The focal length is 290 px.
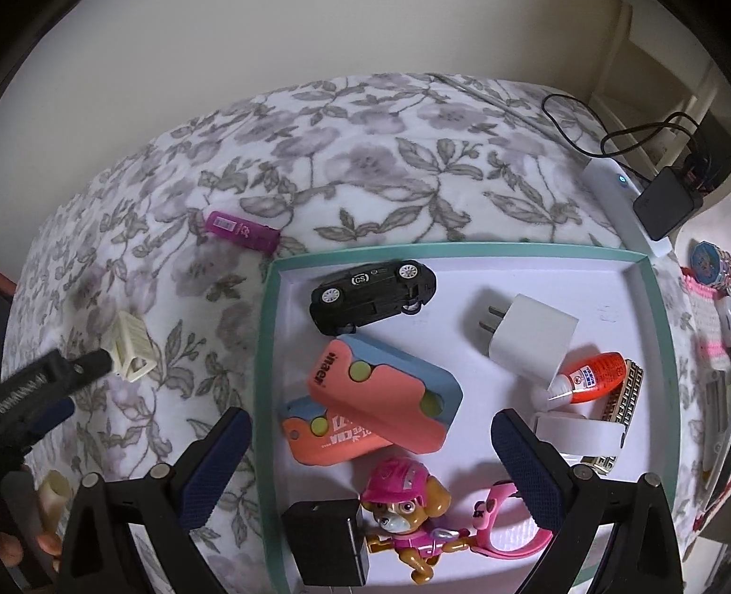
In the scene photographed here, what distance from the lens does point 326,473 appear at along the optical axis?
14.9 centimetres

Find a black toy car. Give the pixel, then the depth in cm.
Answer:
(373,294), 15.8 cm

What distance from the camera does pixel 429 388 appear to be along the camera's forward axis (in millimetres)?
125

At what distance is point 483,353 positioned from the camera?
0.17 metres

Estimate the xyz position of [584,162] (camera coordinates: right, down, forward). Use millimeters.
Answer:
(236, -155, 225)

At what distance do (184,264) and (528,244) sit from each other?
10.69 inches

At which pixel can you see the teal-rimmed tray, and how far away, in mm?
(265, 370), 156 mm

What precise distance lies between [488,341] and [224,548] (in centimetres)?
24.0

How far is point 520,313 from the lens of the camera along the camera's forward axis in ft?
0.48

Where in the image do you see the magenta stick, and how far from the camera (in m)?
[241, 231], 0.213 m

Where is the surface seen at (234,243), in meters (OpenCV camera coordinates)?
(-0.109, -0.046, 0.222)

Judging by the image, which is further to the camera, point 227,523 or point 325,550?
point 227,523

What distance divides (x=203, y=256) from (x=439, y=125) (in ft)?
0.85

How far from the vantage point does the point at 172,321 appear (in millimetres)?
203

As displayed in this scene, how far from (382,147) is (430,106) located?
0.10 meters

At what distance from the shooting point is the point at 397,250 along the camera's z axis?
0.17 meters

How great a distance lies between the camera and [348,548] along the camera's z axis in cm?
10.7

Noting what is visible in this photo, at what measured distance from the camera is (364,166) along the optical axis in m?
0.24

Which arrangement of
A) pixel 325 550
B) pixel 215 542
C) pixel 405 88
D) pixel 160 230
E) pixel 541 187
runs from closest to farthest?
pixel 325 550
pixel 215 542
pixel 541 187
pixel 160 230
pixel 405 88

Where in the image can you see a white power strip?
(623, 200)

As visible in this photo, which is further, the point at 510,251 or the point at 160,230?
the point at 160,230
